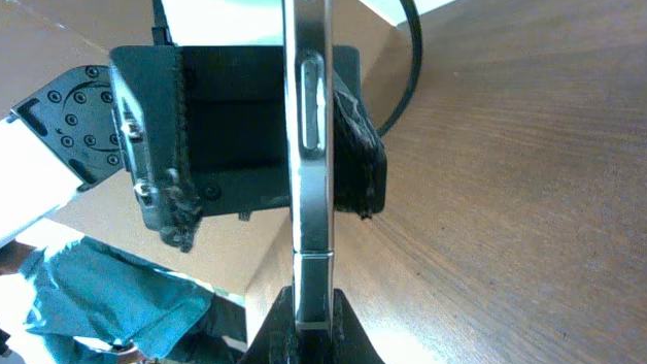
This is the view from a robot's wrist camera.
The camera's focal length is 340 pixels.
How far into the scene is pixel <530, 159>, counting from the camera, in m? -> Approximately 0.309 metres.
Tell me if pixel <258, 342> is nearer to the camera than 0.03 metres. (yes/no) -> No.
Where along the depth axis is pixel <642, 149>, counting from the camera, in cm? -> 23.5 centimetres from the camera.
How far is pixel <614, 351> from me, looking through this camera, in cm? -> It's about 19.9 centimetres away.
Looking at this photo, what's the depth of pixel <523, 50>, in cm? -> It's 38.2 centimetres away.
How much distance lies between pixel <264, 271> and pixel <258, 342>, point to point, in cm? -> Around 78.1 centimetres, point to point.
